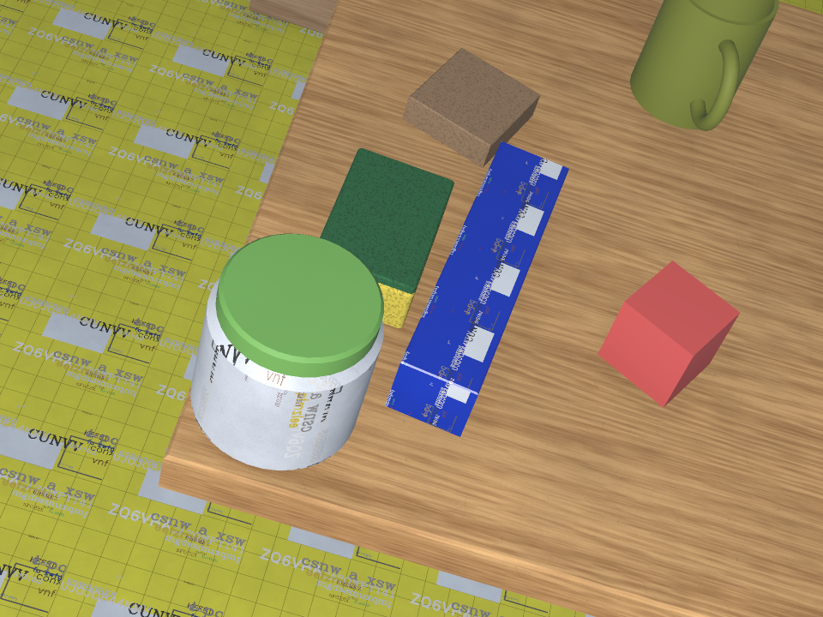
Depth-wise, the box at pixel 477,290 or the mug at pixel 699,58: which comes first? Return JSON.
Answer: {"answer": "box"}
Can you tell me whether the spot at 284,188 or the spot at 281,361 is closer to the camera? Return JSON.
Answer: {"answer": "spot at 281,361"}
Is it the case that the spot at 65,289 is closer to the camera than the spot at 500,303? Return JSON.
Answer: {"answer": false}
